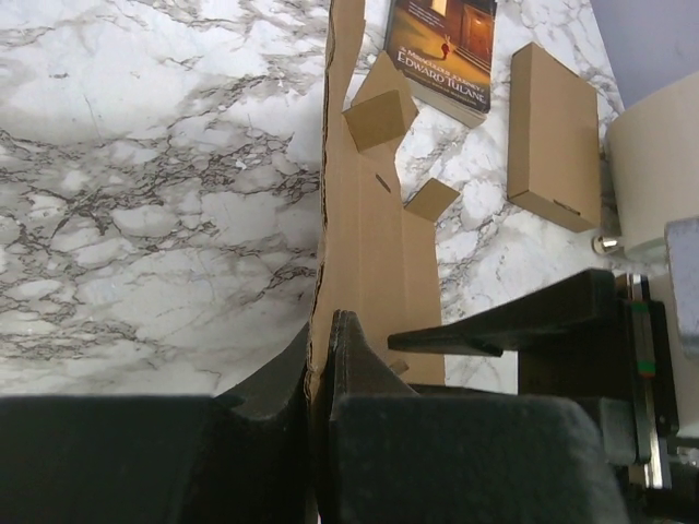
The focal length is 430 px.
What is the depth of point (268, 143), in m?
0.348
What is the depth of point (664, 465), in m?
0.152
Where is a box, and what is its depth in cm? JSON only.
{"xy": [554, 135], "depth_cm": 50.2}
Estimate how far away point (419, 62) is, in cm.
43.1
